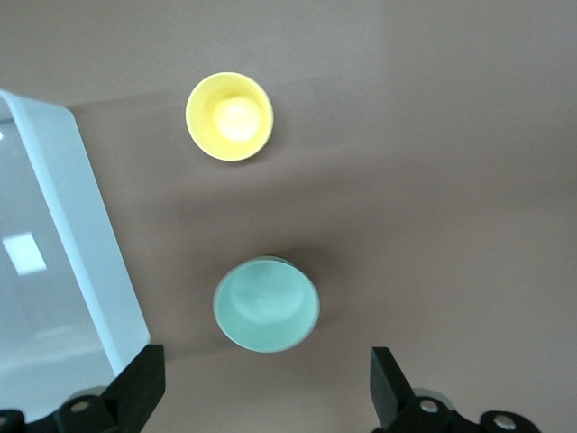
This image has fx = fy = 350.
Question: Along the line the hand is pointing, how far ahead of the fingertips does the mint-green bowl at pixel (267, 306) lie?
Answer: 28.4 centimeters

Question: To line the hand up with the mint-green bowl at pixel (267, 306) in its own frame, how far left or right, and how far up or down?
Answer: left: 2.1 centimeters, down: 7.4 centimeters

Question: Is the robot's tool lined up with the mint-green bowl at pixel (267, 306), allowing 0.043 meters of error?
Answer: no

